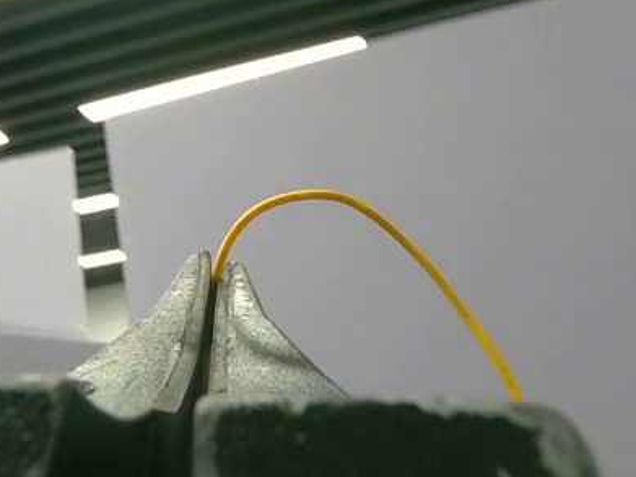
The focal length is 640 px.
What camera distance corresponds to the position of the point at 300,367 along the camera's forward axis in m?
0.087

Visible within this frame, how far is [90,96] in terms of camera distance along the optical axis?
8.072 ft

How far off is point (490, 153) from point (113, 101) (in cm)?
203.1

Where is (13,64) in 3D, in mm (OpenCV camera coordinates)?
(-1127, -644, 2214)

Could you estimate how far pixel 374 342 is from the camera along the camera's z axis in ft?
2.414

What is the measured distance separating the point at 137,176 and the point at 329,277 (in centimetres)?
28.7

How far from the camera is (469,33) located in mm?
793

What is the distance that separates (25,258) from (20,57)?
5.366ft

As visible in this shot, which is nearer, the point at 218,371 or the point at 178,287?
the point at 218,371

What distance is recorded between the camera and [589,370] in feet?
2.304

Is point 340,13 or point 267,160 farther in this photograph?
point 340,13

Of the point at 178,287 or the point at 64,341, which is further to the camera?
the point at 64,341

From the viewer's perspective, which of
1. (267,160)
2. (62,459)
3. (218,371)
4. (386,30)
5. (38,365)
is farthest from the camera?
(386,30)

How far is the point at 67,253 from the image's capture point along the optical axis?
2.796 ft

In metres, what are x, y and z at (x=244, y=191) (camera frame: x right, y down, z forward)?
(-0.093, -0.059, 0.793)

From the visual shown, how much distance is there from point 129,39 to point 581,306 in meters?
1.912

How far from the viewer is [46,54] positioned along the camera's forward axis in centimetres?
220.3

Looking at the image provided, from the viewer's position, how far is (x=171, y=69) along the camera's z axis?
2390 millimetres

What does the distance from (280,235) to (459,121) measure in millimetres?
253

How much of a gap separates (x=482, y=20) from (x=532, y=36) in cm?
6.3

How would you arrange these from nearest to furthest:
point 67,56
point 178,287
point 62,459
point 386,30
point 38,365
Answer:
point 62,459 → point 178,287 → point 38,365 → point 67,56 → point 386,30

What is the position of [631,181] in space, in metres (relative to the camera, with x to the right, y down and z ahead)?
(0.341, -0.064, 0.732)

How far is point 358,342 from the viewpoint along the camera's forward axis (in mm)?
738
